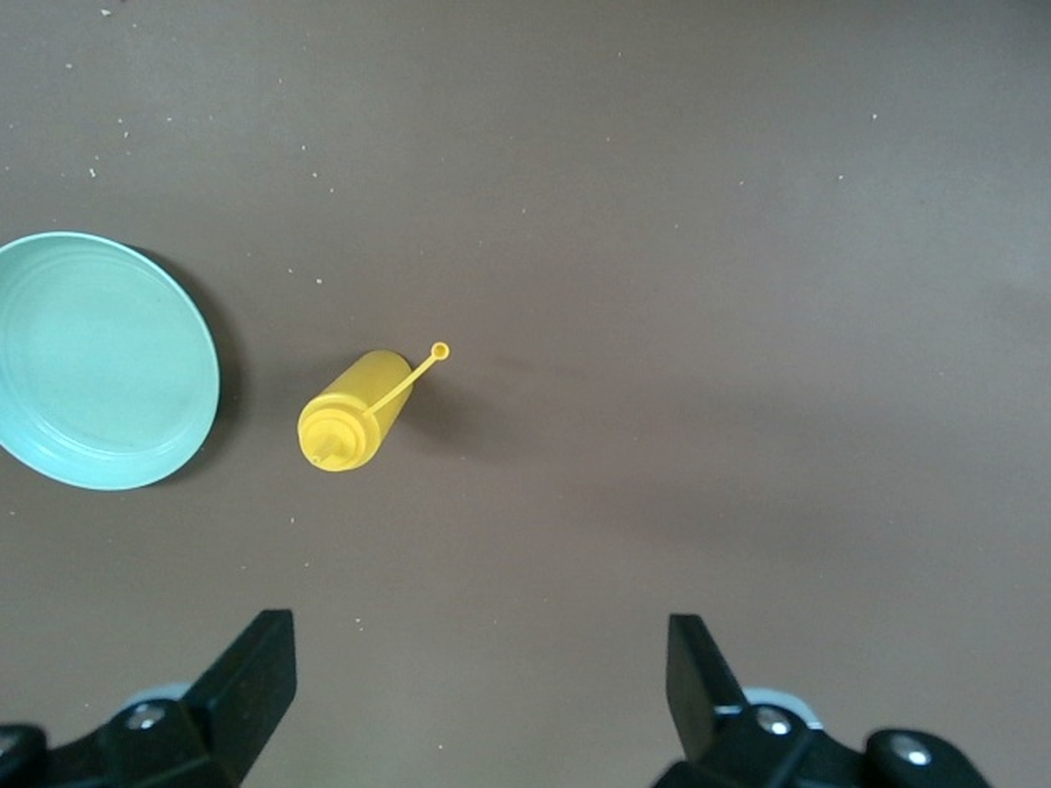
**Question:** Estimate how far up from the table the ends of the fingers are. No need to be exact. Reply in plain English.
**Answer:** The tool tip's height over the table is 0.35 meters.

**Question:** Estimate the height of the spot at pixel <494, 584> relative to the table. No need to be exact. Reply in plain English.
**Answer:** The spot at pixel <494, 584> is 0.00 meters above the table.

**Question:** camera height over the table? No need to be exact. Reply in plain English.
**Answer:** The camera is 0.49 meters above the table.

